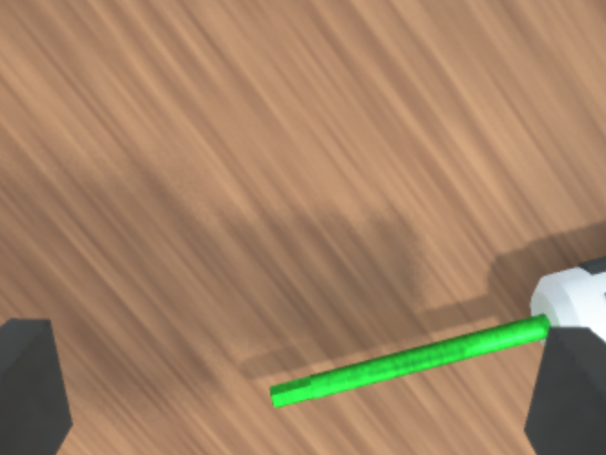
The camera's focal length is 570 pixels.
- forward distance from the gripper tips along the gripper's pointing direction to the point at <355, 103>: 5.7 centimeters
- the point at <355, 103> left/right of gripper: Right
- TCP line-up move for the point at <506, 391>: Right: 5.4 centimeters and down: 3.1 centimeters
- fingertip plane to the point at <506, 391>: 3.8 centimeters
- wrist cam up-down from the gripper's centerline to the point at <355, 103>: Up: 3.9 centimeters
